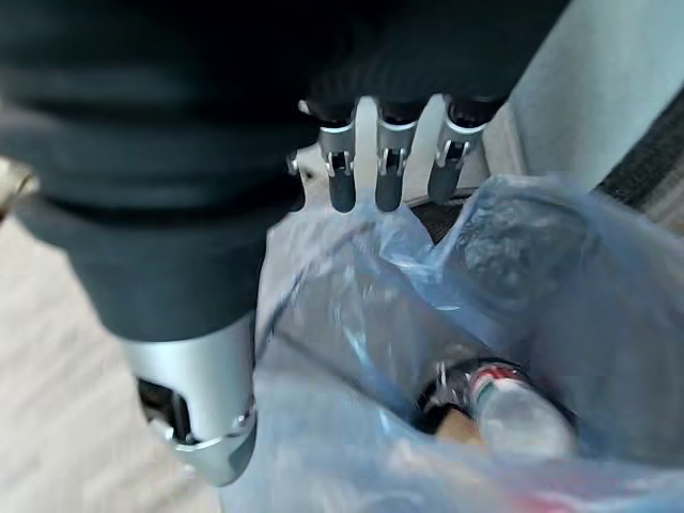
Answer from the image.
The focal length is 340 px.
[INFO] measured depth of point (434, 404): 336 mm.
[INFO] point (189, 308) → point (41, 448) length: 858 mm.
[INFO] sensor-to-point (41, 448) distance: 655 mm.
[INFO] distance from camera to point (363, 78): 67 mm.
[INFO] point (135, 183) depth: 57 mm.
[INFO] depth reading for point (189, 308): 73 mm.
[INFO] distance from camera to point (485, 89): 74 mm.
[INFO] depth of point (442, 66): 66 mm.
